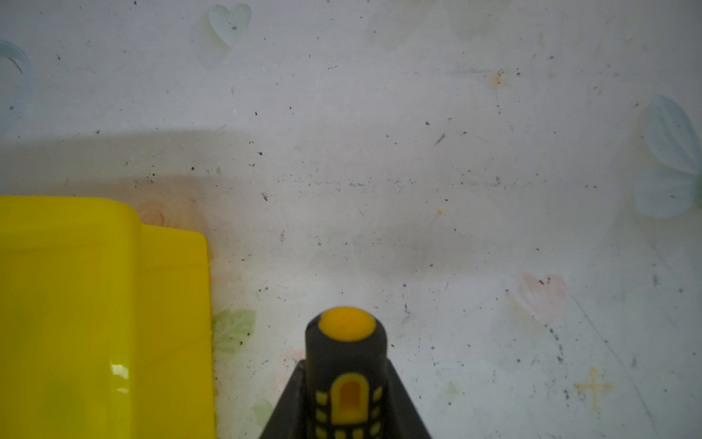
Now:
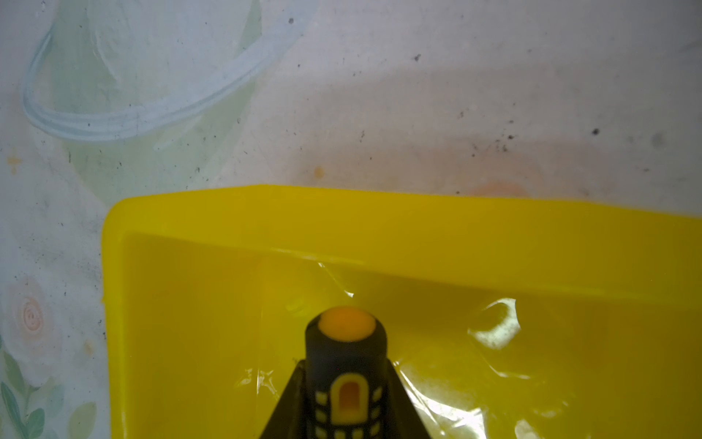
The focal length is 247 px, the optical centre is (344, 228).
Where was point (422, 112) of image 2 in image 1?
[104, 164]
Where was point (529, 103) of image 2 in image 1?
[160, 155]
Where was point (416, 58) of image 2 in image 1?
[97, 133]
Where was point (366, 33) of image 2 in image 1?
[65, 118]
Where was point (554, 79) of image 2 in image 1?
[170, 143]
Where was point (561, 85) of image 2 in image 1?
[173, 145]
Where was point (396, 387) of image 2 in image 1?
on the gripper
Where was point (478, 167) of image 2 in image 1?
[139, 193]
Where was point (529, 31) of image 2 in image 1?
[154, 119]
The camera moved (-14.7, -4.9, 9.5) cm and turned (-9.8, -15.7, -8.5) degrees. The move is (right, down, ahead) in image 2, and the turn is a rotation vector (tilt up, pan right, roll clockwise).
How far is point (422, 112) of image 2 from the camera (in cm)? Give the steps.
In image 1: (104, 164)
Lens distortion: small, but non-square pixels can throw off triangulation
Estimated depth: about 11.2 cm
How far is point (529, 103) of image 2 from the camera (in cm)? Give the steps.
In image 1: (160, 155)
Lens distortion: small, but non-square pixels can throw off triangulation
Estimated depth: about 10.0 cm
